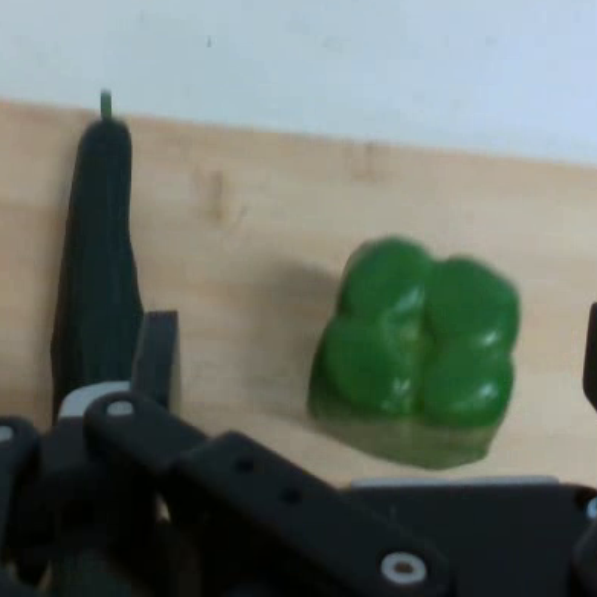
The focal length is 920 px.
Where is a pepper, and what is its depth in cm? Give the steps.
Pixel: (414, 367)
Opposite edges: (325, 328), (511, 382)
Apparent size = √((511 − 325)² + (382 − 328)²) = 194 px
Physical size ≈ 5.7 cm
Depth = focal length × physical size / apparent size = 920 × 5.7 / 194 = 27.0 cm
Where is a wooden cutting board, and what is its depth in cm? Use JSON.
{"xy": [251, 219], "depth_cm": 36.9}
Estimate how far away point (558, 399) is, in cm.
35.6
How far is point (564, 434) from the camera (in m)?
0.351
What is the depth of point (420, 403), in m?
0.274
